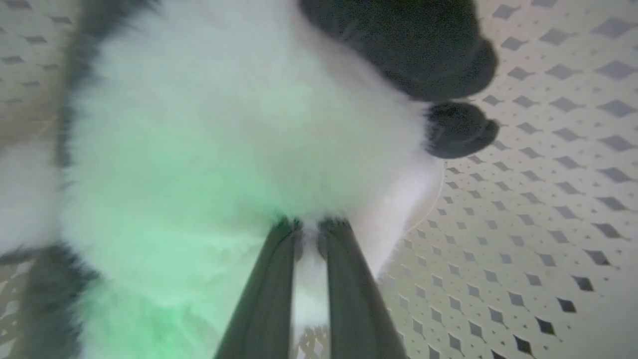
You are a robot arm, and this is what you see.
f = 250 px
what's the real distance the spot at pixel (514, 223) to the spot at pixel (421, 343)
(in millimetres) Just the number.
83

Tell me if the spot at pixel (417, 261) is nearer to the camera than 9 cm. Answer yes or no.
no

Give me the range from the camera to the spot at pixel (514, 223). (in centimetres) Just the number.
12.3

